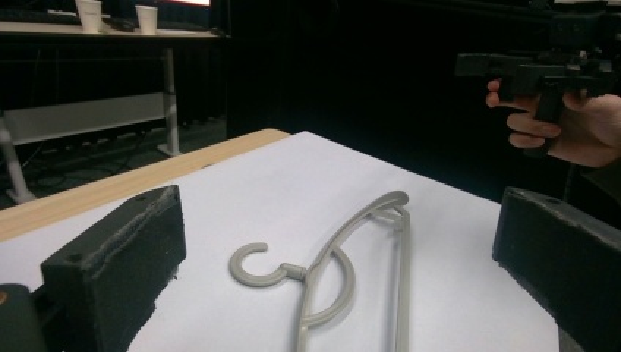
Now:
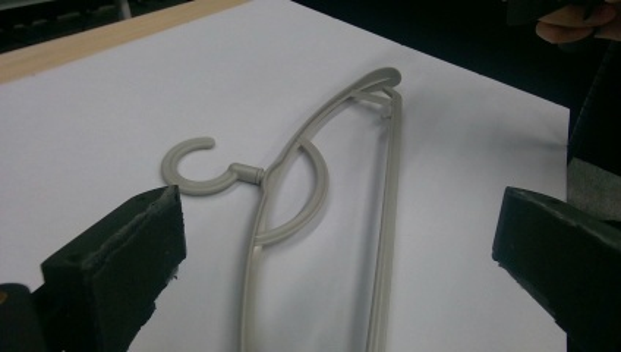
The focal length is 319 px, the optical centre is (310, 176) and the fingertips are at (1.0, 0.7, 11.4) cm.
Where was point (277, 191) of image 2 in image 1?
[316, 285]
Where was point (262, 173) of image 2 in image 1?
[305, 271]
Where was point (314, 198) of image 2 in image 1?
[345, 292]
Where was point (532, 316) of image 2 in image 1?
out of view
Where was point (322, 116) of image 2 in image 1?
[348, 228]
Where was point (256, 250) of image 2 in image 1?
[303, 329]
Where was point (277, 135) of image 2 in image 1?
[314, 242]
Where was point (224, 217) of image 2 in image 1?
[278, 305]
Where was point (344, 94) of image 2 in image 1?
[365, 211]
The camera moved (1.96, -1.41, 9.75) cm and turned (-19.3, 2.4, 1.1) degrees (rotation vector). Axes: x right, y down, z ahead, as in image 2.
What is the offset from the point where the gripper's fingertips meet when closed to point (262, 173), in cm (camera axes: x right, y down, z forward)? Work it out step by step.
Same point in image 1: (305, 271)
Lens distortion: small
Without the rotation = (305, 271) rotated by (19.3, -2.4, -1.1) degrees = (293, 161)
Shift in x = 293 - 262 = 31 px
Pixels from centre = 293 - 310 = -17 px
Depth = (focal length * move right - pixels from centre * move ahead) / shift = (319 * 1.96 - (-17) * 9.75) / 31 = (625.24 - (-165.75)) / 31 = 790.99 / 31 = 25.5 cm
Right of the camera = (x - centre x) * depth / focal length = (262 - 310) * 25.5 / 319 = -3.8 cm
Down from the camera = (y - centre y) * depth / focal length = (173 - 176) * 25.5 / 319 = -0.2 cm
From the fingertips = (right, down, depth) - fingertips = (-3.8, -0.2, 25.5) - (1.0, 0.7, 11.4) = (-4.8, -0.9, 14.1) cm
Is that point where the fingertips would close? no
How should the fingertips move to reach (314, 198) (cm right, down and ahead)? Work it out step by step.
Same point in image 1: (345, 292)
Lens distortion: small
Without the rotation = (345, 292) rotated by (19.3, -2.4, -1.1) degrees = (331, 179)
Shift in y = 179 - 198 = -19 px
Pixels from centre = 179 - 176 = 3 px
Depth = (focal length * move down - pixels from centre * move ahead) / shift = (319 * (-1.41) - 3 * 9.75) / (-19) = (-449.79 - 29.25) / (-19) = -479.04 / (-19) = 25.2 cm
Right of the camera = (x - centre x) * depth / focal length = (314 - 310) * 25.2 / 319 = 0.3 cm
Down from the camera = (y - centre y) * depth / focal length = (198 - 176) * 25.2 / 319 = 1.7 cm
From the fingertips = (right, down, depth) - fingertips = (0.3, 1.7, 25.2) - (1.0, 0.7, 11.4) = (-0.7, 1.0, 13.8) cm
Is that point where the fingertips would close? no
